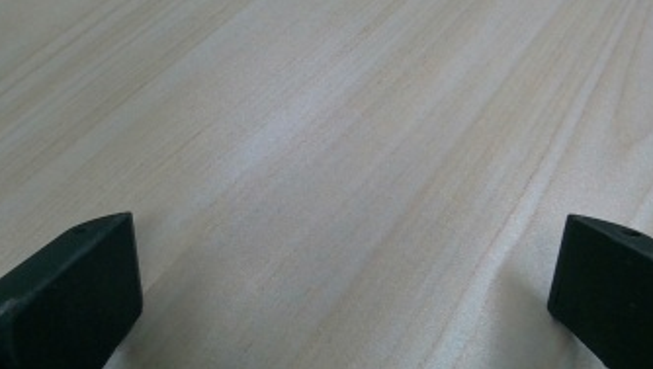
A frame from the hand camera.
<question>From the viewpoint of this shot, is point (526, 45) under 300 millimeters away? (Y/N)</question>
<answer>Y</answer>
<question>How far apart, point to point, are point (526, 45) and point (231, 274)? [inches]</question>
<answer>4.6 inches</answer>
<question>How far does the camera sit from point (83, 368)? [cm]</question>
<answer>6.4 centimeters</answer>
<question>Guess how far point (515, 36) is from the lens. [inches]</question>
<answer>5.6 inches</answer>
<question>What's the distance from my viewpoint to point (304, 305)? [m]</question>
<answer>0.097 meters</answer>
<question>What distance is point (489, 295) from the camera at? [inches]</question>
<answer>3.9 inches</answer>
